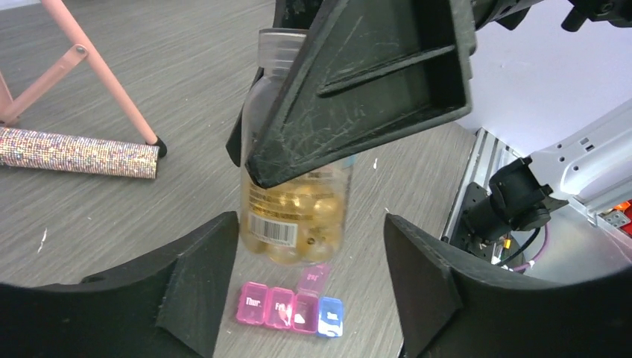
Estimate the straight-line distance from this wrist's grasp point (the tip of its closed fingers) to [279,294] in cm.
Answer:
22.9

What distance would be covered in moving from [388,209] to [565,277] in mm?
353

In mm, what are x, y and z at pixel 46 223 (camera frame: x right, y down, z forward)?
(-272, 44, 321)

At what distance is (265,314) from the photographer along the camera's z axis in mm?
330

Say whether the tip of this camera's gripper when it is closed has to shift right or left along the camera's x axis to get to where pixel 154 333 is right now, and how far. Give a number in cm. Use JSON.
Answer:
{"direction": "left", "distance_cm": 3.4}

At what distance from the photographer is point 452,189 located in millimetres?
589

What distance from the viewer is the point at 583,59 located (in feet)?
1.92

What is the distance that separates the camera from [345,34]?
10.7 cm

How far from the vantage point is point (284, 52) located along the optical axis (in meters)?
0.12

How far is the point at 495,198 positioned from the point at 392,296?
0.22 meters

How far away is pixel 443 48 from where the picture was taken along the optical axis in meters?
0.11

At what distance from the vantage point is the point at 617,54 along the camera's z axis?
56.0 centimetres

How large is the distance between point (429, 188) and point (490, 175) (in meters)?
0.18

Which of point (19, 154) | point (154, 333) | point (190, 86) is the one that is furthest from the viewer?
point (190, 86)

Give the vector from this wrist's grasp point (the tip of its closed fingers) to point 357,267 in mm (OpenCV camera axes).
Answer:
(58, 97, 275)

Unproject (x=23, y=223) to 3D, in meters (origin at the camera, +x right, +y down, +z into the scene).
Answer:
(-0.288, 0.043, 0.314)

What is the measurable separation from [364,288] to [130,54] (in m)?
0.48

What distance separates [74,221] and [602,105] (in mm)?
874

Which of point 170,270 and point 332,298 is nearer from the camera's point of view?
point 170,270

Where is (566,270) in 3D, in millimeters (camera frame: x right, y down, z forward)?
(451, 163, 573)

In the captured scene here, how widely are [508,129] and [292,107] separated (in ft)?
2.54

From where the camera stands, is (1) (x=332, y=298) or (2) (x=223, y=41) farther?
(2) (x=223, y=41)

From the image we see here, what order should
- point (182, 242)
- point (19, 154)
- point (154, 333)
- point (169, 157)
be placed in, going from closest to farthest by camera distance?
1. point (154, 333)
2. point (182, 242)
3. point (19, 154)
4. point (169, 157)

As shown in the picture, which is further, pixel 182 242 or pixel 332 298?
pixel 332 298

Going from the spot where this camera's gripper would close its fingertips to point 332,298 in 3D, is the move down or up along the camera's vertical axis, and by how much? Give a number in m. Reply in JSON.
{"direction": "down", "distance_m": 0.117}

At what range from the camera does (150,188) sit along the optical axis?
1.253ft

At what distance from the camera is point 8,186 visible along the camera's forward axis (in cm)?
32.7
